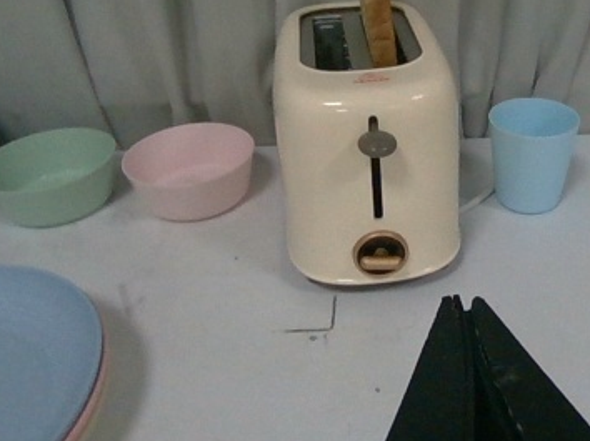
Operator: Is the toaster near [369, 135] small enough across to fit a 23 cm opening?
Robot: Yes
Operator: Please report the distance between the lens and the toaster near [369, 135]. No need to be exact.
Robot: About 0.41 m
